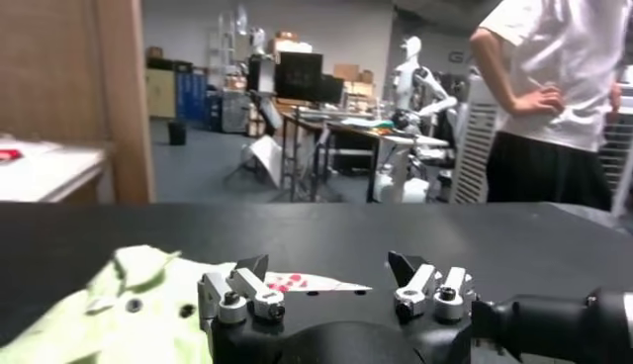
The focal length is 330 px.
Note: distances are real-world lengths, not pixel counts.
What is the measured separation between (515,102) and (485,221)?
577 mm

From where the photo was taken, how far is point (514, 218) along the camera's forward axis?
2.341 ft

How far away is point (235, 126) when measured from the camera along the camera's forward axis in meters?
6.295

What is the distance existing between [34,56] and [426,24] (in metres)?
7.439

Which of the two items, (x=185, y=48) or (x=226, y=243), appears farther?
(x=185, y=48)

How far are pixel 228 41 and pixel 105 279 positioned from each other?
7.884 metres

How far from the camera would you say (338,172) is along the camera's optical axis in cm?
419.4

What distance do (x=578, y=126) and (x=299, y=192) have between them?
2.071 metres

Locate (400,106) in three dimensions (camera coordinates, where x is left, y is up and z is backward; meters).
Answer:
(-0.754, 0.698, -2.956)

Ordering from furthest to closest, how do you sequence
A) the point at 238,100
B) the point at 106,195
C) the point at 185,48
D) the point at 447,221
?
the point at 185,48 → the point at 238,100 → the point at 106,195 → the point at 447,221

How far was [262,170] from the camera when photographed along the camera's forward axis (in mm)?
3757

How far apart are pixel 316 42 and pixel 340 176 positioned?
454.1cm

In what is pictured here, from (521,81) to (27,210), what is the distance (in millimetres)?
1343

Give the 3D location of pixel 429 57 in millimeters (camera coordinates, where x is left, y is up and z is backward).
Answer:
(-2506, 2786, -7205)

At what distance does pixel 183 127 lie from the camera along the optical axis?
4.986 m

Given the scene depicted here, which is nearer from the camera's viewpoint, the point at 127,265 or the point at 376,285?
the point at 127,265

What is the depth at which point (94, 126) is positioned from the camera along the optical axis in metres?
1.276

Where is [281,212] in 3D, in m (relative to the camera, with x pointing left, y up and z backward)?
(0.068, -0.055, -0.620)

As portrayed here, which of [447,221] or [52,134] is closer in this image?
[447,221]

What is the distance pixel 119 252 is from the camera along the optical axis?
14.02 inches

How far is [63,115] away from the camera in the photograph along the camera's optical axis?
121.8cm

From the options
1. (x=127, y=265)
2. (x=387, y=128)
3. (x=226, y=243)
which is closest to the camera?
(x=127, y=265)

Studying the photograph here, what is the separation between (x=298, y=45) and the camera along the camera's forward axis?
7002 millimetres
